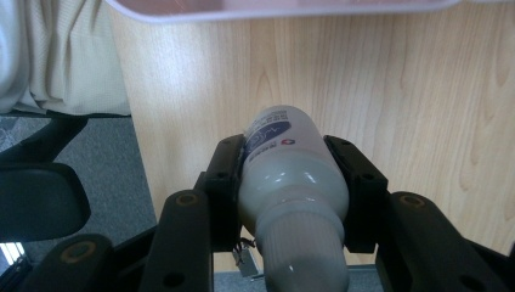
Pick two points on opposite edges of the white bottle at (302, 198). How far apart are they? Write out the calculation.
Real size ~ 3.1 cm
Edge pixels: (239, 198), (347, 198)
Size in pixels = 347 - 239 = 108 px
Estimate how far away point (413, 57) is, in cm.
23.4
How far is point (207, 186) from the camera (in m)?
0.08
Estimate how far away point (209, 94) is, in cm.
24.1
